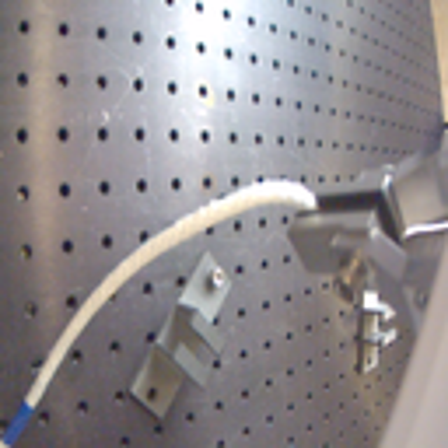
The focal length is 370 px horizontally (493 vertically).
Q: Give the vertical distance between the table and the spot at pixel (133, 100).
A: 0 millimetres.
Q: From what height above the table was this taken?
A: 217 millimetres.
